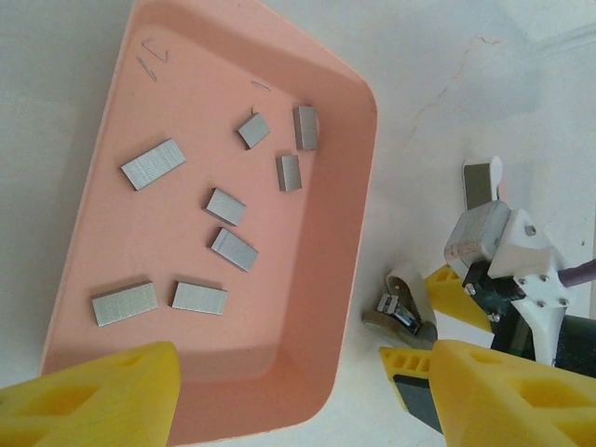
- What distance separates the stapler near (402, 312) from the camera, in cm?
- 25.9 cm
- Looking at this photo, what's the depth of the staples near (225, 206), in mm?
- 187 mm
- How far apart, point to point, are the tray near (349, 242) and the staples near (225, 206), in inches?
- 2.7 in
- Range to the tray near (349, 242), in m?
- 0.197 m
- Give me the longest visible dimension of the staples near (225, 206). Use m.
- 0.019 m
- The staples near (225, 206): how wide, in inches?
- 0.5 in
